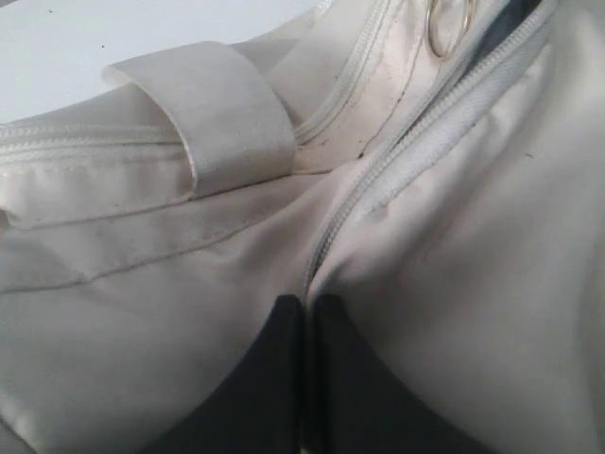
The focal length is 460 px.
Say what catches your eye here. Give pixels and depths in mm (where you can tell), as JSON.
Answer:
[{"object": "ribbed zipper track", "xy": [416, 162], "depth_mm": 143}, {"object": "thin metal ring", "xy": [448, 29]}]

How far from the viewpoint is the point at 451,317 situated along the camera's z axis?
14.1cm

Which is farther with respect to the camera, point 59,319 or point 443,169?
point 443,169

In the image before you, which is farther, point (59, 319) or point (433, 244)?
point (433, 244)

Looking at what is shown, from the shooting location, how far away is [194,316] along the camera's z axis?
0.415ft

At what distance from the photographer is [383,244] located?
0.137 metres

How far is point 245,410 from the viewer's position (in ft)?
0.227

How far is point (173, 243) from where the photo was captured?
0.435ft

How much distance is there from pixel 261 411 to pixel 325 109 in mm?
137

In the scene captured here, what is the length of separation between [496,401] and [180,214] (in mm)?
103

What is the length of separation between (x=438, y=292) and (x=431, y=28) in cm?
10.3

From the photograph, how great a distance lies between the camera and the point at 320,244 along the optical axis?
13.7 centimetres

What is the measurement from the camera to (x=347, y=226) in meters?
0.135

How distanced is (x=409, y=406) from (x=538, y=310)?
3.50 inches

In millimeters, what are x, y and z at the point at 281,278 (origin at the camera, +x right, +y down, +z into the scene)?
(-6, 22, 139)

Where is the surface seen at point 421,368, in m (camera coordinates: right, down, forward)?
(0.034, 0.046, 0.133)

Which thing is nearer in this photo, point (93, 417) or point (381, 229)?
point (93, 417)

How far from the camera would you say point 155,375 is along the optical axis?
116 millimetres
